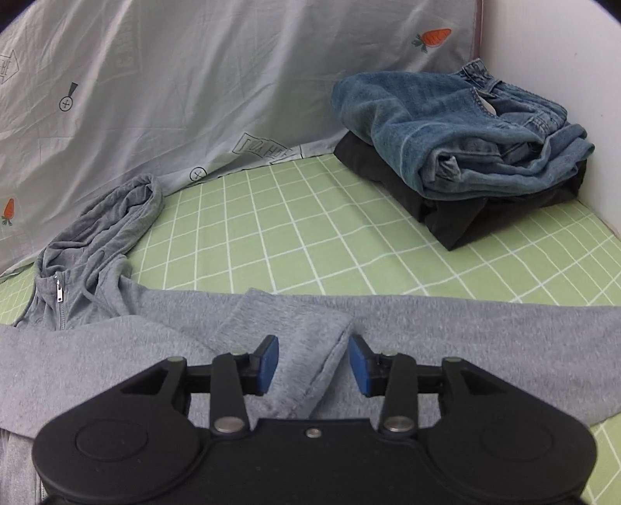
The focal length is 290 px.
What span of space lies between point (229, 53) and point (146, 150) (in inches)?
8.28

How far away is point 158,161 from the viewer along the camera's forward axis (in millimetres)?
411

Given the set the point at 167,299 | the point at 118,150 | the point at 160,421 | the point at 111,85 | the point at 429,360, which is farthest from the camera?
the point at 118,150

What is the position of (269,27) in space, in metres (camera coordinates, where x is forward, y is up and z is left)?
(0.292, 0.335, 0.065)

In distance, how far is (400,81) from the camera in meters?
0.283

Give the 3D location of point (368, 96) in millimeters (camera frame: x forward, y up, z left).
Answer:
(274, 190, -58)

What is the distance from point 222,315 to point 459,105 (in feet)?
1.141

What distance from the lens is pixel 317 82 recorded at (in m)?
0.365

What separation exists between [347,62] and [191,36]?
23.9cm

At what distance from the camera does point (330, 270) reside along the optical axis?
0.260m

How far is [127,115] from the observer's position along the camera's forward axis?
34.4 centimetres

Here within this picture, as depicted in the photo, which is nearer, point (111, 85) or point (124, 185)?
point (111, 85)

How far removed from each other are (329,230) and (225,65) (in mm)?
294

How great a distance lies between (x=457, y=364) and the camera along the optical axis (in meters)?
0.082

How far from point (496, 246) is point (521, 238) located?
40 mm

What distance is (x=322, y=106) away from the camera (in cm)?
40.0

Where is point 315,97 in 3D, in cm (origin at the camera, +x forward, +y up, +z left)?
(38.4, 26.2, 0.1)

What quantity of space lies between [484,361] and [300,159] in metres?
0.390

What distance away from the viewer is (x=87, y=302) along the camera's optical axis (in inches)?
10.03

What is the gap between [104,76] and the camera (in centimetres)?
27.9

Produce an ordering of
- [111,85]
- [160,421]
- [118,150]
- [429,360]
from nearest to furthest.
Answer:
[160,421], [429,360], [111,85], [118,150]

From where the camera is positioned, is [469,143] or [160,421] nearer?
[160,421]

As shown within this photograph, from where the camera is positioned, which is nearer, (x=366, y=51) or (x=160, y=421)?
(x=160, y=421)
